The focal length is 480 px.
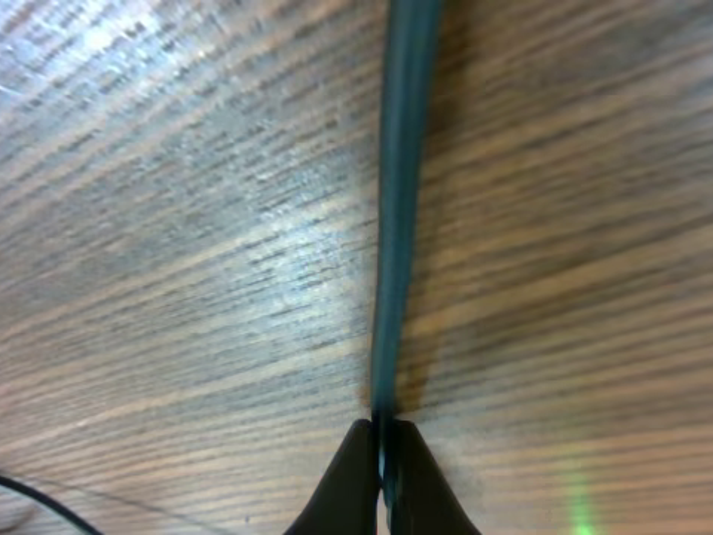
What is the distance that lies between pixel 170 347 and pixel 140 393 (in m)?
0.02

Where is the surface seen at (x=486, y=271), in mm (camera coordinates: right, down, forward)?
(17, 0, 61)

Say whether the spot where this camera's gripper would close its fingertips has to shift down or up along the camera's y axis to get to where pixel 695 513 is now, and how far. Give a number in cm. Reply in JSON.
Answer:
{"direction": "down", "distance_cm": 2.5}

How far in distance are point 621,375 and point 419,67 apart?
5.9 centimetres

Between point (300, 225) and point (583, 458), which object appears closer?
point (300, 225)

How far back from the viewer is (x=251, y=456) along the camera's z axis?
0.12 m

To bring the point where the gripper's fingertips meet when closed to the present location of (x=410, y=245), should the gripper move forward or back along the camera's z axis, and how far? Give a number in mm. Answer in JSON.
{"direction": "back", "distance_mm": 36}

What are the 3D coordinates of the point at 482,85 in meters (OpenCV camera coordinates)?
(0.011, -0.016, 0.043)

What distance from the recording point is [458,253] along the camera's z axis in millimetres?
59

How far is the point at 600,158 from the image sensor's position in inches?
1.84

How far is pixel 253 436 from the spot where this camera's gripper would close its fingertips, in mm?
32

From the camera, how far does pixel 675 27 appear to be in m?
0.04

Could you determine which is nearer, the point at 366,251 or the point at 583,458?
the point at 366,251

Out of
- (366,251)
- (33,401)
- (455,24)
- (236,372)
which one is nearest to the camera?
(455,24)

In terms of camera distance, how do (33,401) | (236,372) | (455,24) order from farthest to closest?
(33,401) > (236,372) > (455,24)

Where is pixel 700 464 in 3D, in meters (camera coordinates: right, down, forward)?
(0.069, 0.040, 0.092)

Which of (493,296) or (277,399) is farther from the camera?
(277,399)

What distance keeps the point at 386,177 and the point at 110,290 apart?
4.9cm

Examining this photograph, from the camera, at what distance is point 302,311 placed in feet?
0.24

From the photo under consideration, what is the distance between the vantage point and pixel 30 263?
0.07 meters

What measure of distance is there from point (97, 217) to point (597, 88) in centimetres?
6.0

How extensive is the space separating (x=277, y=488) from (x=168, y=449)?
0.03 m

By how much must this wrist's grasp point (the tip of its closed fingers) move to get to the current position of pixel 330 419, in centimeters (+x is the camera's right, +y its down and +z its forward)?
(-1.1, -0.4, 0.4)

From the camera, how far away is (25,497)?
172mm

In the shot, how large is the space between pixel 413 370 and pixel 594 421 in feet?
0.12

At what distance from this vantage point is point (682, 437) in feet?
0.28

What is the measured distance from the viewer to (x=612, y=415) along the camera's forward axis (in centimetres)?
8.3
